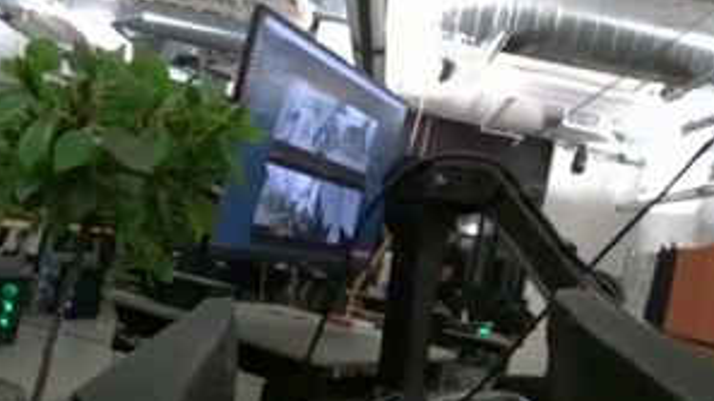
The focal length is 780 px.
Now find how far point (87,56) is from point (357,94). Measure in feet. Answer in a sentence.
=> Point (357,94) and point (87,56) sit about 3.5 feet from each other.
Is it the case that point (284,147) is closer to the camera than point (176,246)? Reply YES or NO.
=> NO
camera to point (357,94) distance pls
Measure in feet. Answer in a sentence.
=> From the viewpoint of this photo, point (357,94) is 5.3 feet away.
Which has the larger distance to the camera, point (114,147) or point (385,94)? Answer in a sentence.
=> Of point (114,147) and point (385,94), the camera is farther from point (385,94).
Which of these two is further from the camera: point (590,142), point (87,56)? Answer in a sentence.
=> Of point (590,142) and point (87,56), the one farther from the camera is point (590,142).
